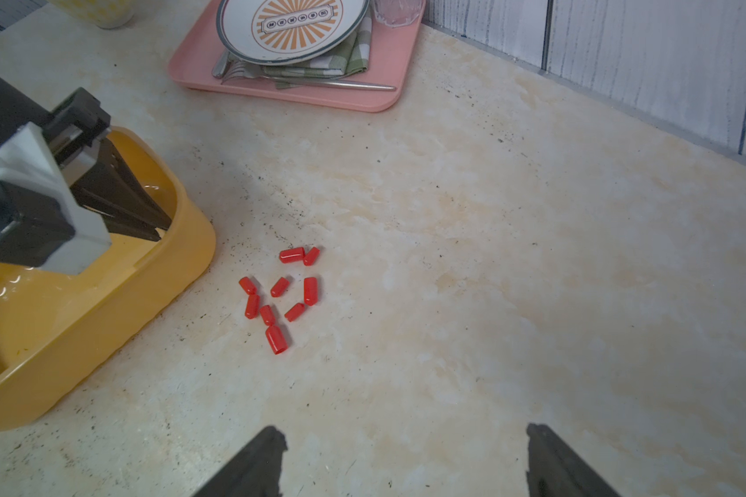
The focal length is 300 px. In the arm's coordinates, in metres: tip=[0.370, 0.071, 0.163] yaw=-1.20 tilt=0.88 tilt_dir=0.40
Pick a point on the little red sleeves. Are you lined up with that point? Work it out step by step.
Little red sleeves: pixel (279, 287)
Where the gripper would land if lowered vertically: (415, 412)
Gap right in the image ≈ -0.125 m
Gap up in the image ≈ 0.095 m
Image right, in the arm's axes = (cos(yaw), sin(yaw)) = (cos(-1.20), sin(-1.20)) = (0.362, -0.932)
Image up, in the arm's axes = (-sin(yaw), cos(yaw)) = (0.932, 0.362)
Move = gap right · image right + gap up · image up = -0.125 · (0.362, -0.932) + 0.095 · (0.932, 0.362) = (0.043, 0.151) m
Goal = tip + move = (0.370, 0.071) + (0.043, 0.151) = (0.413, 0.222) m
Length of the move = √(0.043² + 0.151²) = 0.157 m
Lined up (within 0.02 m)? 0.157 ≥ 0.02, so no
